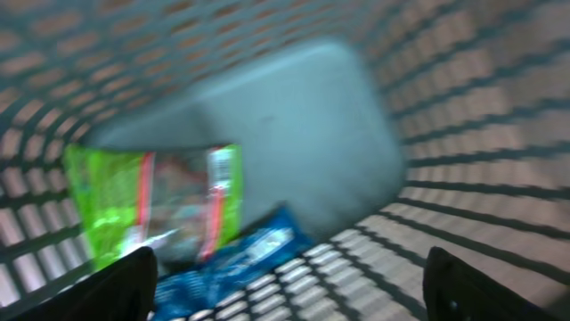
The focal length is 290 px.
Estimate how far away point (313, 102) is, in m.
0.364
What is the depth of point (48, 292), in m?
0.210
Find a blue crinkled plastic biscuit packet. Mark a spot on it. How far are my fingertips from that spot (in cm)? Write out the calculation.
Where the fingertips would meet: pixel (283, 263), depth ≈ 9.5 cm
Blue crinkled plastic biscuit packet: pixel (191, 291), depth ≈ 29.2 cm
Forward = object depth - fingertip depth = 29.2 - 9.5 = 19.7 cm
Right of the fingertips ≈ -9.6 cm
Down from the fingertips ≈ 9.8 cm
Total distance = √(forward² + right² + down²) = √(19.7² + (-9.6)² + 9.8²) = 24.0 cm
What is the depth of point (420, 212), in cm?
30.8
